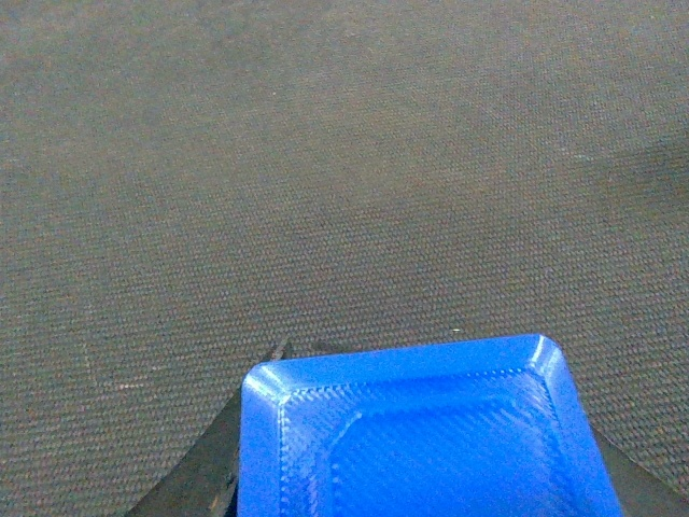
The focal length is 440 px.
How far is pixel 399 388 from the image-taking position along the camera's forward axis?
0.211 ft

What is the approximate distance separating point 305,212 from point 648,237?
0.128 metres

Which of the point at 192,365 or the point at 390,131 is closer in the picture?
the point at 192,365

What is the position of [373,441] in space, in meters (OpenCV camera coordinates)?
(0.002, 0.024, 0.061)

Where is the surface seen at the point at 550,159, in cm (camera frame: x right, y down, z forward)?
(8.2, -4.6, 18.2)

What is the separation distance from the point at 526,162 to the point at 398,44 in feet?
0.369

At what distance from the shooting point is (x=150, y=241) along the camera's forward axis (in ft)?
0.571

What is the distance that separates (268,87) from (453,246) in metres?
0.139

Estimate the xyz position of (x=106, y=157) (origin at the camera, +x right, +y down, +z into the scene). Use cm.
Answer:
(-11.9, -5.4, 20.7)

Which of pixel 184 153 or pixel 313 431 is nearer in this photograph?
pixel 313 431

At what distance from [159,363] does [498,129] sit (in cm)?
16.8

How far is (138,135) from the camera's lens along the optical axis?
215 millimetres

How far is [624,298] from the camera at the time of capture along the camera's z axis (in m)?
0.144

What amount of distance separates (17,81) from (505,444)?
12.77 inches

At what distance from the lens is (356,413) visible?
6.3 cm

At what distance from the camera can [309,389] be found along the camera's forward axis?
0.211 ft

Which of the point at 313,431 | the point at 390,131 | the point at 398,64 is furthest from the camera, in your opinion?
the point at 398,64

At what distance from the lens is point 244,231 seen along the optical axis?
0.173 meters

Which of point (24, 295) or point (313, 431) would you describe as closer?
point (313, 431)

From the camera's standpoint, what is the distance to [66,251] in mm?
175

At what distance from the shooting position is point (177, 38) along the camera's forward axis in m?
0.270

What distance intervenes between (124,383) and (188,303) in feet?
0.109

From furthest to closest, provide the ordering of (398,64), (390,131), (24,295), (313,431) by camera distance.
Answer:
(398,64) → (390,131) → (24,295) → (313,431)
